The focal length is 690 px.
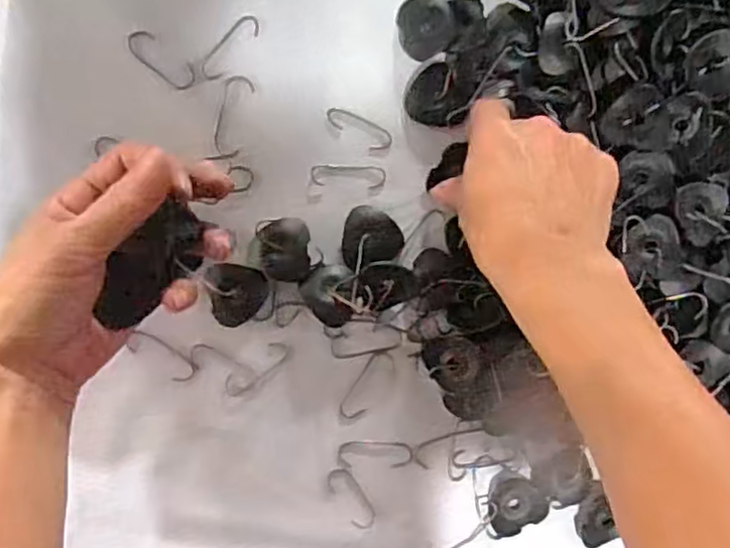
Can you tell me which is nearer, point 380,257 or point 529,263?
point 529,263

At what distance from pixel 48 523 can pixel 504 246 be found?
0.734 ft

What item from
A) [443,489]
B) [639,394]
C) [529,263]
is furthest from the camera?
[443,489]

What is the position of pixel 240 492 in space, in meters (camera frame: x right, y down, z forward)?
(-0.073, 0.128, 0.406)

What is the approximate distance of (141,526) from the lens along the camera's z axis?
396 mm

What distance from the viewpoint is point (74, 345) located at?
11.78 inches

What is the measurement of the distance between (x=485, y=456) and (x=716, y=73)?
0.255 meters

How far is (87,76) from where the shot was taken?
0.379m

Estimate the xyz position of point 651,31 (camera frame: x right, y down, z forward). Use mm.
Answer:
(156, -132, 378)

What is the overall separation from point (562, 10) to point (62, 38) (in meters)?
0.276

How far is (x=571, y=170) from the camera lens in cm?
31.6

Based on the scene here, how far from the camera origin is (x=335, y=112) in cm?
39.7

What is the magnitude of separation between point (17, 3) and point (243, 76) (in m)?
0.126

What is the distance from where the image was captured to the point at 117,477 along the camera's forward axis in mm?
393

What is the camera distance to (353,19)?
15.55 inches

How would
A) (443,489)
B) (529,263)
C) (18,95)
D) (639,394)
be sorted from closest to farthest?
(639,394)
(529,263)
(18,95)
(443,489)

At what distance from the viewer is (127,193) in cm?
28.0

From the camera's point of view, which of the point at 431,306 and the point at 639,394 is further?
the point at 431,306

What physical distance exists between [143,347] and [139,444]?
0.184 ft

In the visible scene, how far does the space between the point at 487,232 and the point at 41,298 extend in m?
0.190

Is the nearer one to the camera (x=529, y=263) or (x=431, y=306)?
(x=529, y=263)

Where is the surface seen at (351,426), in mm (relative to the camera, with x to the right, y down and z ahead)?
(-8, 91, 412)

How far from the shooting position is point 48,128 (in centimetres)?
38.0
